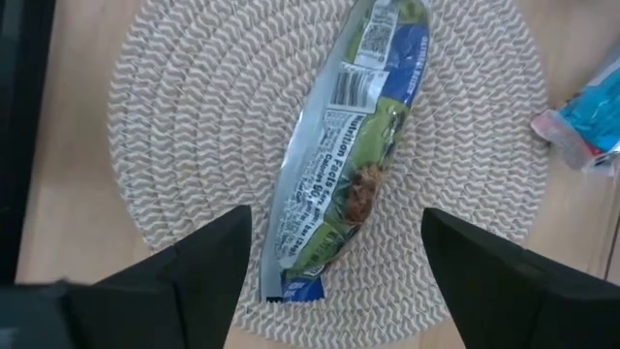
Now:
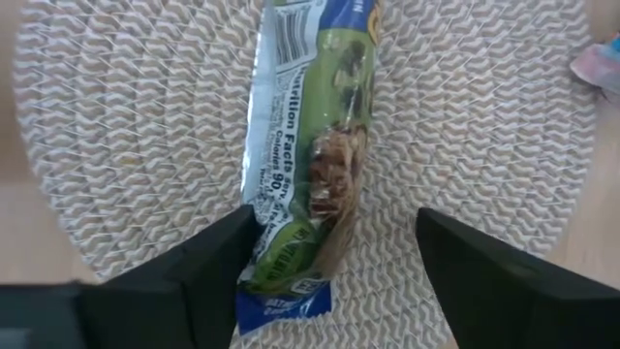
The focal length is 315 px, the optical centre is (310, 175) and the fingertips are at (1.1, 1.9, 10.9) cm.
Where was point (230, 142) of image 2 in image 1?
[268, 159]
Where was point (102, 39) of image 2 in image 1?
[179, 71]
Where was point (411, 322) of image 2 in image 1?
[394, 312]
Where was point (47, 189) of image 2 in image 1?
[123, 183]
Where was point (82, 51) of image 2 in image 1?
[162, 79]
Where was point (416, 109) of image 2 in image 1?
[413, 148]
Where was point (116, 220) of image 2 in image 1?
[173, 212]
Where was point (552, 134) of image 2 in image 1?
[514, 177]
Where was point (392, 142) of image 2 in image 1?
[392, 172]
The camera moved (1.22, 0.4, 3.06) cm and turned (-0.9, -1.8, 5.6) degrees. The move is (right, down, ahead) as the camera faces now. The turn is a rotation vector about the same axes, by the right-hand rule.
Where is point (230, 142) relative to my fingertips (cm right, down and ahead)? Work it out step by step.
Same point in image 1: (268, 159)
Lens distortion: small
With the camera's turn undone = (268, 159) rotated by (0.9, 1.8, -5.6) degrees = (276, 158)
Parallax in x = 276 - 230 = 46 px
Pixels from centre = 276 - 310 = -34 px
Depth = (focal length × move right - pixels from centre × move ahead) / parallax = (315 × 1.22 - (-34) × 3.06) / 46 = (384.3 - (-104.04)) / 46 = 488.34 / 46 = 10.6 cm
Right of the camera = (x - centre x) × depth / focal length = (230 - 310) × 10.6 / 315 = -2.7 cm
Down from the camera = (y - centre y) × depth / focal length = (142 - 175) × 10.6 / 315 = -1.1 cm
From the fingertips = (right, down, depth) - fingertips = (-2.7, -1.1, 10.6) - (1.1, 1.9, 10.9) = (-3.8, -3.0, -0.3) cm
Would the fingertips close on that exact spot? no
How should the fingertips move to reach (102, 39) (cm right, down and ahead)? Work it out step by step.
Same point in image 1: (179, 71)
Lens distortion: small
With the camera's turn undone = (179, 71) rotated by (0.9, 1.8, -5.6) degrees = (180, 80)
Parallax in x = 180 - 102 = 78 px
Pixels from centre = 180 - 310 = -130 px
Depth = (focal length × move right - pixels from centre × move ahead) / parallax = (315 × 1.22 - (-130) × 3.06) / 78 = (384.3 - (-397.8)) / 78 = 782.1 / 78 = 10.0 cm
Right of the camera = (x - centre x) × depth / focal length = (102 - 310) × 10.0 / 315 = -6.6 cm
Down from the camera = (y - centre y) × depth / focal length = (39 - 175) × 10.0 / 315 = -4.3 cm
From the fingertips = (right, down, depth) - fingertips = (-6.6, -4.3, 10.0) - (1.1, 1.9, 10.9) = (-7.7, -6.2, -0.9) cm
Would the fingertips close on that exact spot? no
